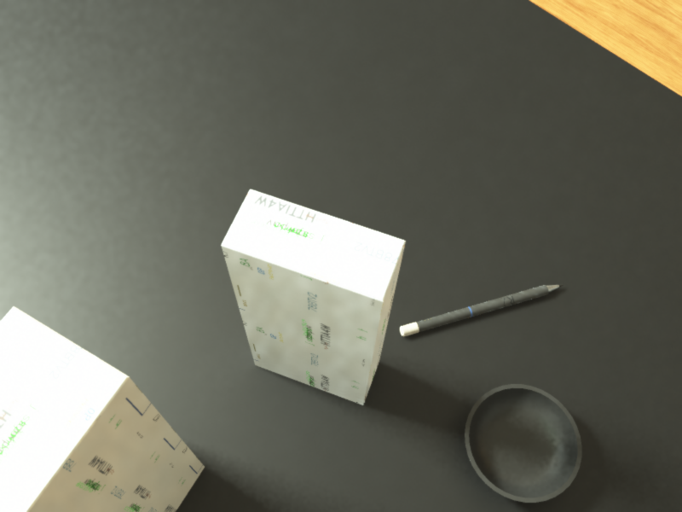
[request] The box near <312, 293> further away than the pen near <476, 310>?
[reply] no
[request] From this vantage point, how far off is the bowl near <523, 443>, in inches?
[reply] 19.4 in
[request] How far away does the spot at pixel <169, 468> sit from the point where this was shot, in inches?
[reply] 16.1 in
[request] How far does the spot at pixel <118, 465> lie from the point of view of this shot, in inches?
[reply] 13.1 in
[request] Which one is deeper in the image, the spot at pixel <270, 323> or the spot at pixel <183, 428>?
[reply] the spot at pixel <183, 428>
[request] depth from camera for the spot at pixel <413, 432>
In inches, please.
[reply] 19.6 in
